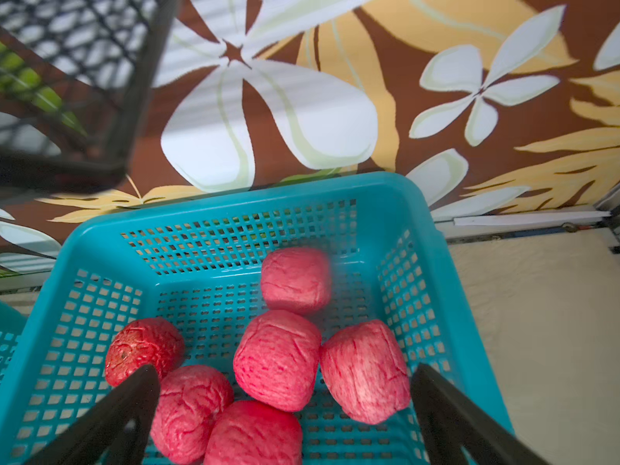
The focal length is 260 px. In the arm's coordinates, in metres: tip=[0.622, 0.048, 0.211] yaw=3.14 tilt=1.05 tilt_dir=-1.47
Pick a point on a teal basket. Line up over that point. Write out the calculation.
Teal basket: pixel (169, 262)
Spot straight below the gripper: (321, 401)
Error right in the picture ≈ -0.169 m
Error up in the picture ≈ 0.133 m
Picture right, in the arm's axes = (cos(yaw), sin(yaw)) = (cos(3.14), sin(3.14)) = (-1.000, 0.002)
Picture up, in the arm's axes = (-sin(yaw), cos(yaw)) = (-0.002, -1.000)
Move = error right × picture right + error up × picture up = -0.169 × (-1.000, 0.002) + 0.133 × (-0.002, -1.000) = (0.169, -0.133) m
Target = tip + move = (0.622, 0.048) + (0.169, -0.133) = (0.791, -0.085) m
Length of the move = √(0.169² + (-0.133)²) = 0.215 m
Already lined up (within 0.02 m)? 0.215 ≥ 0.02, so no
